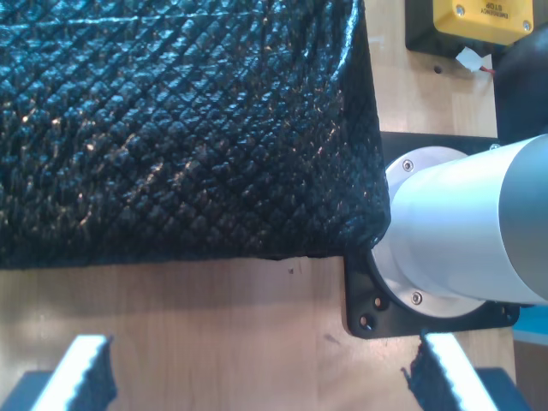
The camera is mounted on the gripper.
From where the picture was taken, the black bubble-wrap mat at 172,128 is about 233 mm away.
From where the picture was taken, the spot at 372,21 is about 397 mm away.
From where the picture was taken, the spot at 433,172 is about 360 mm away.
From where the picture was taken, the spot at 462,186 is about 306 mm away.
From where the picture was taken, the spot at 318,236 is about 257 mm away.
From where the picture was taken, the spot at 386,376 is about 372 mm away.
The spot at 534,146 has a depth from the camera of 279 mm.
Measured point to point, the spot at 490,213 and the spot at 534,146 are 45 mm apart.
